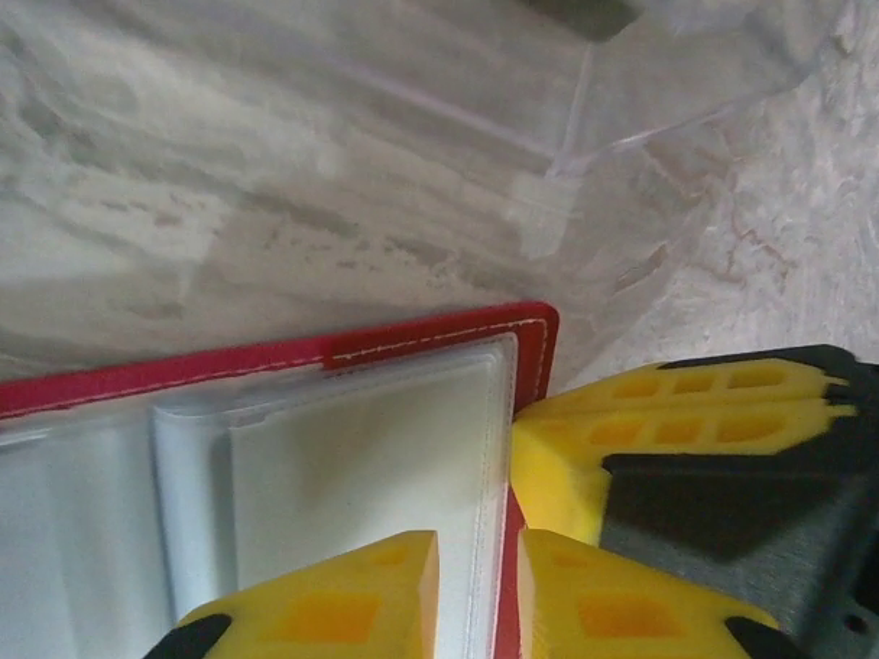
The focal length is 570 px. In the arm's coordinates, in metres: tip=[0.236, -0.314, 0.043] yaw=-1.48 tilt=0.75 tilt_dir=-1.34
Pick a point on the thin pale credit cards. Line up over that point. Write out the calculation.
Thin pale credit cards: pixel (362, 477)
Where the gripper would land: (401, 504)
Gap right in the image: about -0.008 m
Gap up in the image: about 0.009 m
Image right, in the arm's axes = (cos(yaw), sin(yaw)) = (cos(-1.48), sin(-1.48)) = (0.091, -0.996)
Image up, in the arm's axes = (-sin(yaw), cos(yaw)) = (0.996, 0.091)
Move = gap right * image right + gap up * image up = -0.008 * (0.091, -0.996) + 0.009 * (0.996, 0.091) = (0.008, 0.009) m
Goal = tip + move = (0.236, -0.314) + (0.008, 0.009) = (0.244, -0.305) m
Distance to move = sqrt(0.008^2 + 0.009^2) = 0.012 m
Lined up already (within 0.02 m)? 0.012 < 0.02, so yes
